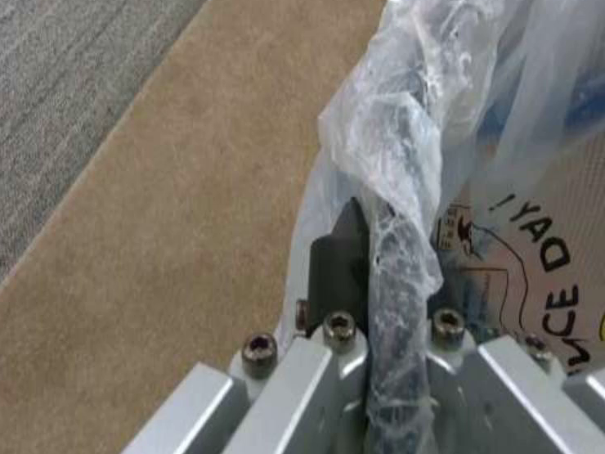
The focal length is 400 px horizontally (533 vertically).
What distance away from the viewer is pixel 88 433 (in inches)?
16.28

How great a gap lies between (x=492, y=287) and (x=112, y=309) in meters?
0.40

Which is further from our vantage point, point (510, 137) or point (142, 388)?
point (142, 388)

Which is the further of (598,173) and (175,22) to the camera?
(175,22)

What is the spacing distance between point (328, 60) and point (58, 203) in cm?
44.5

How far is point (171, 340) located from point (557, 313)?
0.39m

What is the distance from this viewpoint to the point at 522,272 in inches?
9.58

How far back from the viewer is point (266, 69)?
66.4cm

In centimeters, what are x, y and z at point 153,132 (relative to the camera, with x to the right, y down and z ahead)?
(-20.5, -9.9, 57.1)

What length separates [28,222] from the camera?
1.609ft

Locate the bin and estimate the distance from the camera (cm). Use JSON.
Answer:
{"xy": [591, 180], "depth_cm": 19.9}

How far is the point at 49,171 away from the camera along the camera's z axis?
1.709 ft

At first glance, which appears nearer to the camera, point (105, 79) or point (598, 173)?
point (598, 173)

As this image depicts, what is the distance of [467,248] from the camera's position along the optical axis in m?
0.26

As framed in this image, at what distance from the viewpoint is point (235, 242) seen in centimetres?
53.0

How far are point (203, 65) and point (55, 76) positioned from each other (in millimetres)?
202

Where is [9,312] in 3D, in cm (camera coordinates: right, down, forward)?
(-31.0, 6.9, 44.3)

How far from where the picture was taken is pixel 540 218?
0.23 meters
